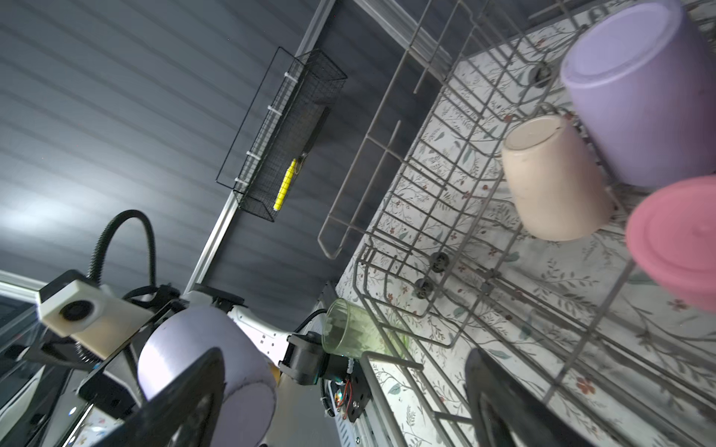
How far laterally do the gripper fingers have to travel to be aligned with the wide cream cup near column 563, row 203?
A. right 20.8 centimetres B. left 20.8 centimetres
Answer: A.
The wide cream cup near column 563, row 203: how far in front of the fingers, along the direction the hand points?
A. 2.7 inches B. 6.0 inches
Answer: B.
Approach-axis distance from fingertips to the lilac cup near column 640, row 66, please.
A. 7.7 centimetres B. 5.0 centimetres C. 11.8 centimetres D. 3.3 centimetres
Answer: C.
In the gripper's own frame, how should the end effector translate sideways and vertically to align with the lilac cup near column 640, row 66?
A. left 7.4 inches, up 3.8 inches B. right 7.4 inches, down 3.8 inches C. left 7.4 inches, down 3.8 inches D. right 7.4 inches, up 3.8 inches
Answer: D.
